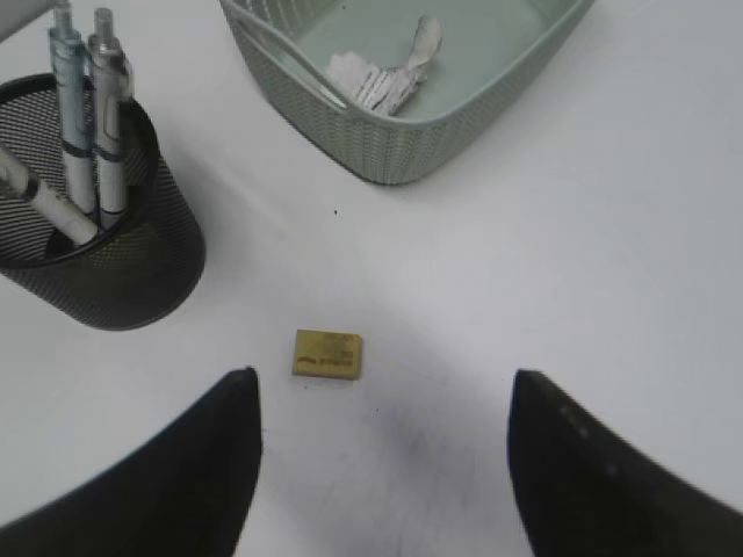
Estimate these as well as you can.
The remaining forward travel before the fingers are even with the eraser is 148 millimeters.
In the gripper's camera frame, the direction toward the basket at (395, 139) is up.
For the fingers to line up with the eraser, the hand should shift 26 millimeters left.
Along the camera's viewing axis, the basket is 255 millimeters out.
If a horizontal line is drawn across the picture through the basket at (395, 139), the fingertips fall below it.
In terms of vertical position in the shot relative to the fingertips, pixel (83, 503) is further down.
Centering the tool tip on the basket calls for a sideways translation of 7 millimeters right.
